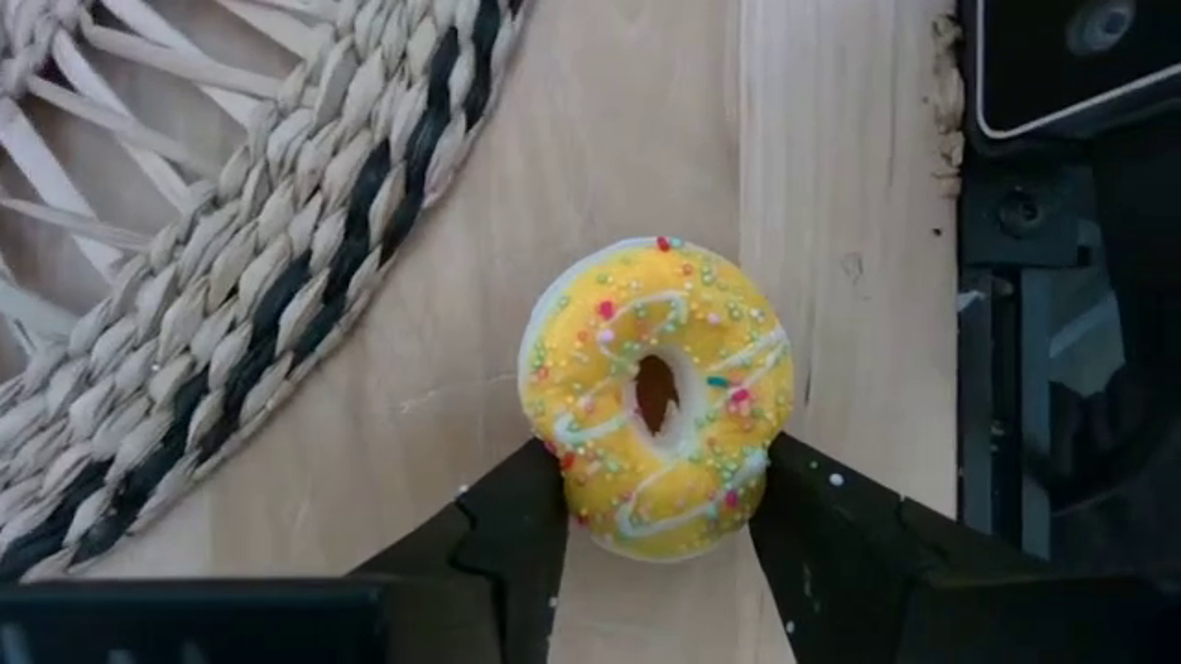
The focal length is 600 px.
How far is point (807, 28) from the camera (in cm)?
11.1
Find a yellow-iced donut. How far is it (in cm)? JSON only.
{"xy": [654, 303], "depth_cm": 8.7}
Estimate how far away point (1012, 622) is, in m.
0.045
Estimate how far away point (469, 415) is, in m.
0.104
